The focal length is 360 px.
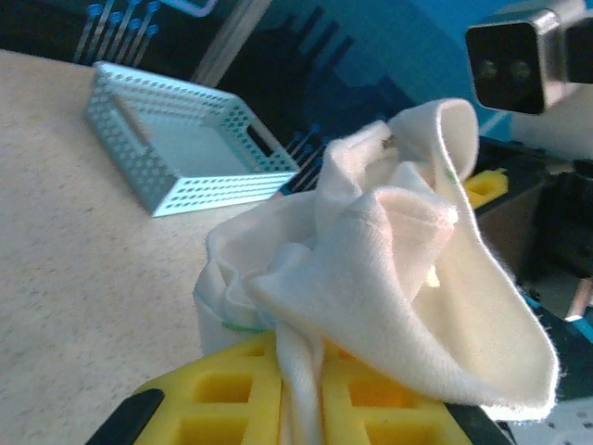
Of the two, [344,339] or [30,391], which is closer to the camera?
[344,339]

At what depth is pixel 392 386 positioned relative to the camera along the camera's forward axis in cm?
7.0

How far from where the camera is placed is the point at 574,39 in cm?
13.7

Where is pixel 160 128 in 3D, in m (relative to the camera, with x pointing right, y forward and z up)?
(-0.227, 0.601, 0.157)

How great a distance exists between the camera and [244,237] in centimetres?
11.6

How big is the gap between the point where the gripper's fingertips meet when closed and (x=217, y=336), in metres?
0.03

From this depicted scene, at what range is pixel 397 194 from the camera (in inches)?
3.06

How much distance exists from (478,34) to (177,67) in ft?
2.37

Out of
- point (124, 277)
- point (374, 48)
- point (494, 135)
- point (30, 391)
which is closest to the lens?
point (30, 391)

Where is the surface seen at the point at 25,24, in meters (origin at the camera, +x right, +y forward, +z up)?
(-0.379, 0.500, 0.276)

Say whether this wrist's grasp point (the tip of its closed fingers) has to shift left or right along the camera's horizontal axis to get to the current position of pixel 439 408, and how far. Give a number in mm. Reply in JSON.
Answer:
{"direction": "right", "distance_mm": 23}

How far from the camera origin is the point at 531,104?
0.16 m

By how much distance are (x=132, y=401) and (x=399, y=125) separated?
0.362ft

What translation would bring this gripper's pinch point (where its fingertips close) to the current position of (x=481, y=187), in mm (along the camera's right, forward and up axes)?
(80, 64, 49)

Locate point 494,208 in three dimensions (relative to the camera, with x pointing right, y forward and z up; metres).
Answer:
(0.079, 0.143, 0.006)

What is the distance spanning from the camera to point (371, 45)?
66.2 centimetres

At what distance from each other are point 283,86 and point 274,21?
12.9cm

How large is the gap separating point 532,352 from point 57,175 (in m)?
0.47

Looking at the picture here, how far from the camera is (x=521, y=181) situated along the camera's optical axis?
0.15 metres

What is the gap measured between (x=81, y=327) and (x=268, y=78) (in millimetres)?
615

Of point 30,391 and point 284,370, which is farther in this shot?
point 30,391

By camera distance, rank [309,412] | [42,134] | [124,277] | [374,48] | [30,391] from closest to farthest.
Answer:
[309,412], [30,391], [124,277], [42,134], [374,48]

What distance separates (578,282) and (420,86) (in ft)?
1.85

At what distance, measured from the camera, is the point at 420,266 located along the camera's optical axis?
78 mm

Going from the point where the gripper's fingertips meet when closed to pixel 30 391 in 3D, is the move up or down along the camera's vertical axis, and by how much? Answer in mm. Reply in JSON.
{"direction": "down", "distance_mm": 90}

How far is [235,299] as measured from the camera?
97 mm

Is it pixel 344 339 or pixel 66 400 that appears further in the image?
pixel 66 400
